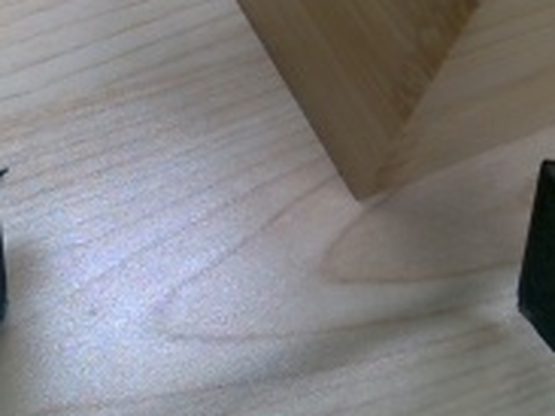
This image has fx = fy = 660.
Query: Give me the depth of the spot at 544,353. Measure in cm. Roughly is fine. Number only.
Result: 11
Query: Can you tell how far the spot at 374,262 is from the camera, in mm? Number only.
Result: 111
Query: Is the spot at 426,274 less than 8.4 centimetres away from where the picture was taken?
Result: no
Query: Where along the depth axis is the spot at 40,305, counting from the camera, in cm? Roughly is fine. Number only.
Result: 10
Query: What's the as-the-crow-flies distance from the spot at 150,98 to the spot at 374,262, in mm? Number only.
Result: 49
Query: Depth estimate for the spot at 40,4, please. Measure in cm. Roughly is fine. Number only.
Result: 12
